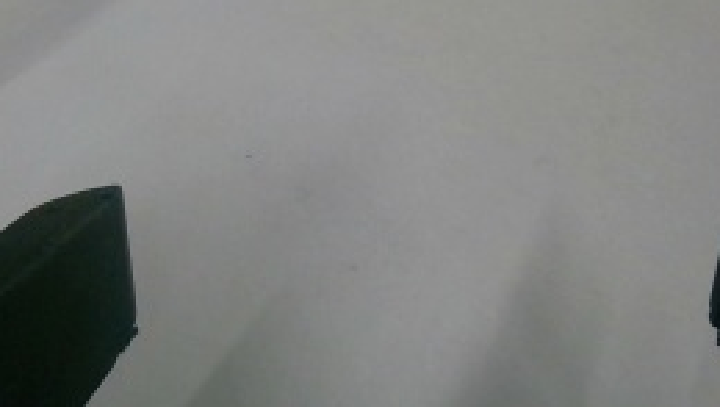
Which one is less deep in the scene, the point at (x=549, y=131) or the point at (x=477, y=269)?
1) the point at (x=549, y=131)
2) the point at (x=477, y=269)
2) the point at (x=477, y=269)
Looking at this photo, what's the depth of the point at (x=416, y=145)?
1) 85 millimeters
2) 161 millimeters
2) 161 millimeters
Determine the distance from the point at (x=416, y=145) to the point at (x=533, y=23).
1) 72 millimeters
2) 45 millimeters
1) 72 millimeters
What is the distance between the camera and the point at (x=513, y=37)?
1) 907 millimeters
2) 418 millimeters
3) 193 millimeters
3) 193 millimeters
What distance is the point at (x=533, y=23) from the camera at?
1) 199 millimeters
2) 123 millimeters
1) 199 millimeters
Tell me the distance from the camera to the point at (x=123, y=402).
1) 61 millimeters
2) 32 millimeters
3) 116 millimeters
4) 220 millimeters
3) 116 millimeters
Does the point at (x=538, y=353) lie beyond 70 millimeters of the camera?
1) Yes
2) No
1) Yes
